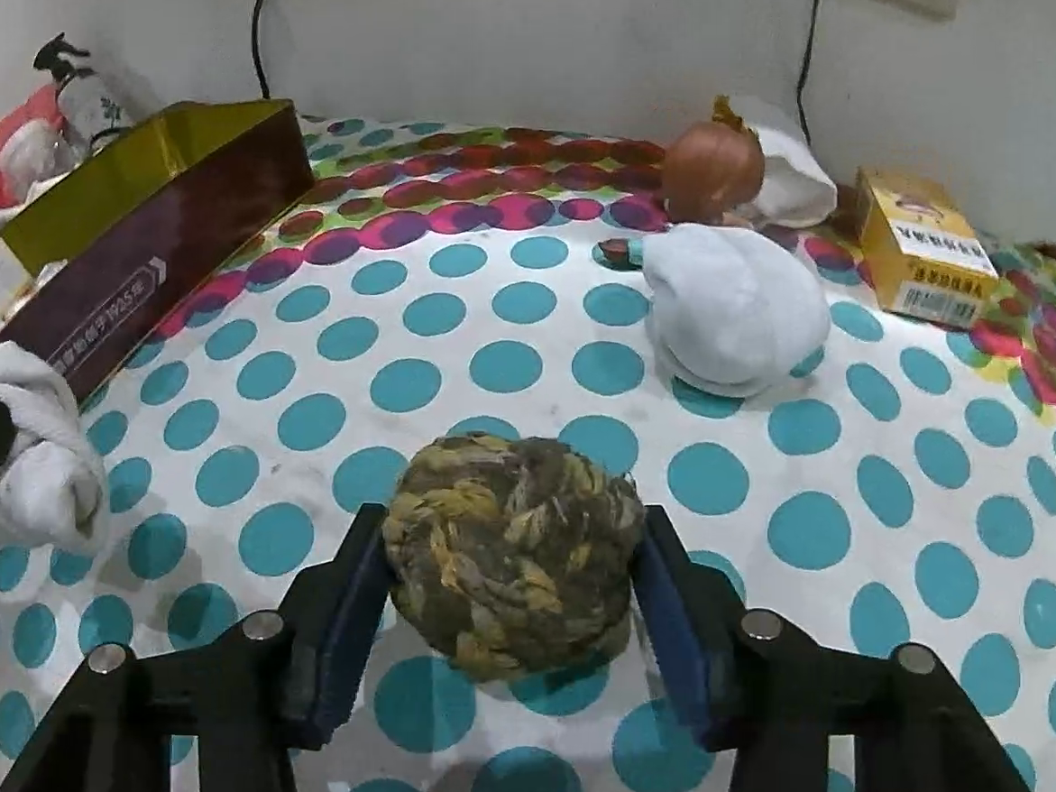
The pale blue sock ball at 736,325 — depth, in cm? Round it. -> around 15 cm
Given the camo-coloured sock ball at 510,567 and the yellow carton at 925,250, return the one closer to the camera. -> the camo-coloured sock ball
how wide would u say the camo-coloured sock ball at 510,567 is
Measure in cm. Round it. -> around 5 cm
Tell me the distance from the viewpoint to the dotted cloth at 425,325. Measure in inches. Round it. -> around 8 in
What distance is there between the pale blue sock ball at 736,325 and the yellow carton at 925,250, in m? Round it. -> around 0.11 m
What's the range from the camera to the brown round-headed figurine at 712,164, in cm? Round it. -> around 18 cm
